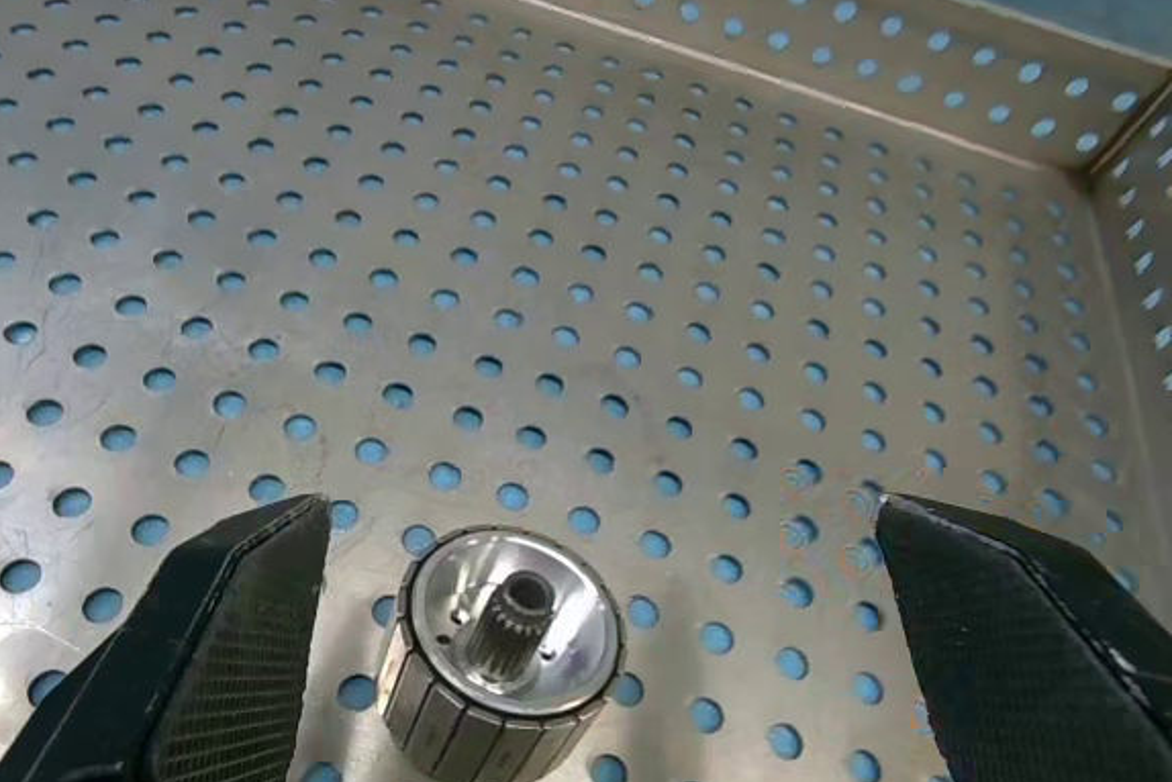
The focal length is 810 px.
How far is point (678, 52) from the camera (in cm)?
27.1
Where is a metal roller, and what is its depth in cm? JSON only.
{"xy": [503, 648], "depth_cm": 11.5}
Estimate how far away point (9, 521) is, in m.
0.143
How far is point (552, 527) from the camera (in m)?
0.163
